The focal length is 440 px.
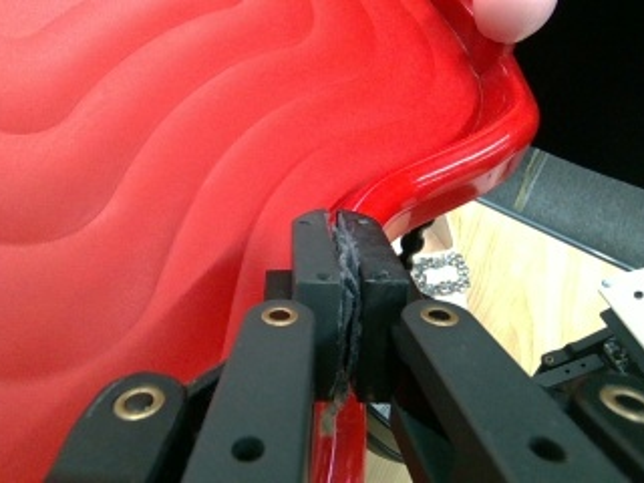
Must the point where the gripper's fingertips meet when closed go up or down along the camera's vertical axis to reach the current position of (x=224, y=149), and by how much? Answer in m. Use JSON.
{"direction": "up", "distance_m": 0.033}

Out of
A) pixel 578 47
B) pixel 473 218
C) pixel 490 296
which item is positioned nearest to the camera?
pixel 490 296

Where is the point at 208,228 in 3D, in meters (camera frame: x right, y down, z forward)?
(-0.037, -0.004, 0.138)

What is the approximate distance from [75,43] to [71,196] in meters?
0.050

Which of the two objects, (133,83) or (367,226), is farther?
(133,83)

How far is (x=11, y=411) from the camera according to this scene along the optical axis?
0.108 meters

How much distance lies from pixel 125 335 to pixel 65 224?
37 millimetres

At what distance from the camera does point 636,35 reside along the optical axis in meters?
1.053

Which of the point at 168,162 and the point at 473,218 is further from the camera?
the point at 473,218

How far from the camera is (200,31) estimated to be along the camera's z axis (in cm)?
15.5

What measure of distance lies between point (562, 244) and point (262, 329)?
1.881 ft

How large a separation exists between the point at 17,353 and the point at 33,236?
0.032 meters

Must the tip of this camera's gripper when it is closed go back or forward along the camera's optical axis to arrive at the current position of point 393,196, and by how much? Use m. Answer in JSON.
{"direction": "forward", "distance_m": 0.021}

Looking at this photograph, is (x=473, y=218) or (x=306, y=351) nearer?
(x=306, y=351)

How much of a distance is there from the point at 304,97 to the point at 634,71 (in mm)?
1254

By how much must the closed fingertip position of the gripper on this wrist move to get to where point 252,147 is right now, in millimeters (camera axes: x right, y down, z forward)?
(-25, -35, 39)

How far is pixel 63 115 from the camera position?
127 millimetres

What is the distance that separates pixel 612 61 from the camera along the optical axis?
3.662ft

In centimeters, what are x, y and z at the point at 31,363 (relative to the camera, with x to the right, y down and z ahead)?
(-7.9, 3.3, 11.2)

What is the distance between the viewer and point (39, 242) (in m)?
0.119

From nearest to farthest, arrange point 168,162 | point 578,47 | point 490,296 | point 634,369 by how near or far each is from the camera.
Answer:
point 168,162
point 634,369
point 490,296
point 578,47

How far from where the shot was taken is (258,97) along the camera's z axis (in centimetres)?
15.9

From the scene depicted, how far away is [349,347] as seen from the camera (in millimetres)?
87

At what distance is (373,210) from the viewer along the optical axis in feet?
0.418

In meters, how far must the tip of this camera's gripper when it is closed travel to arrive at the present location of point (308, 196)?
0.042

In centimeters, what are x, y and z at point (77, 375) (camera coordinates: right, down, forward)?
(-6.8, 3.7, 11.6)

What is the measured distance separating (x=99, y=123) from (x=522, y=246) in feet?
1.711
